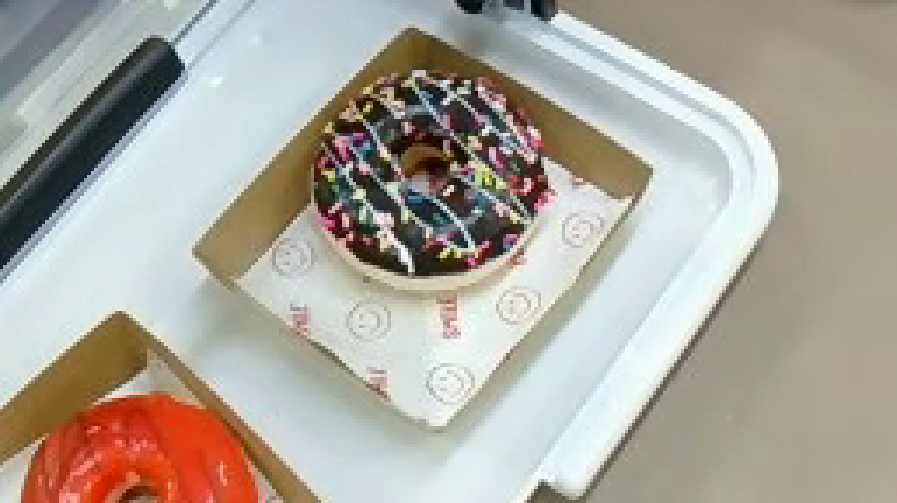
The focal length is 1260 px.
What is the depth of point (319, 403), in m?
0.500
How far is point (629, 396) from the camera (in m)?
0.459
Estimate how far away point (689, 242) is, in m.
0.490
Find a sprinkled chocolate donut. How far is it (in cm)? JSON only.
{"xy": [431, 179], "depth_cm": 49.7}
